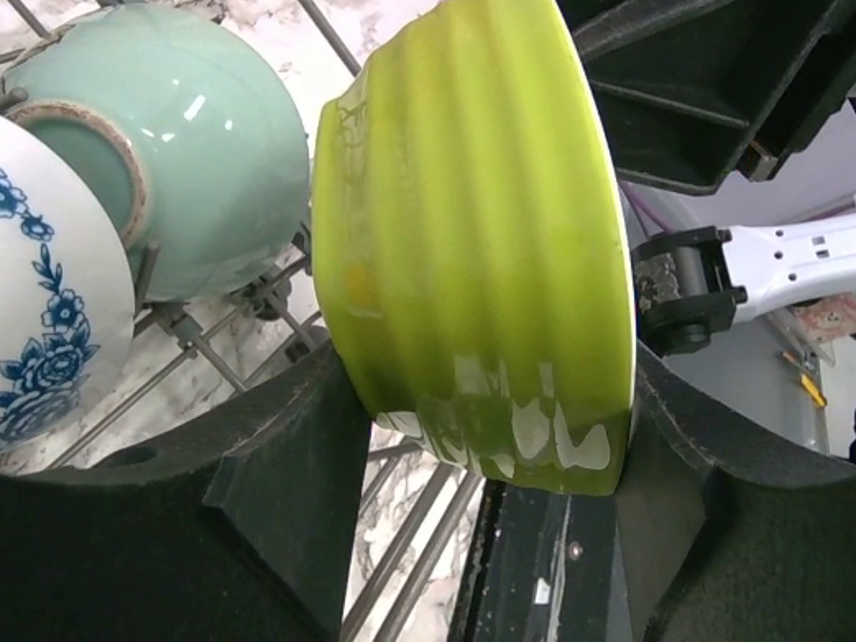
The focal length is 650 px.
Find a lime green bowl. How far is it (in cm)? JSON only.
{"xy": [470, 248], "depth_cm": 9.9}
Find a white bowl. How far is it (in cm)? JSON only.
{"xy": [61, 312], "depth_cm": 17.9}
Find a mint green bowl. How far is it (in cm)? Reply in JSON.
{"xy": [178, 125], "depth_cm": 21.6}
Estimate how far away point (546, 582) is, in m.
0.44
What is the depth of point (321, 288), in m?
0.11
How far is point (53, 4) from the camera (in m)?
0.33
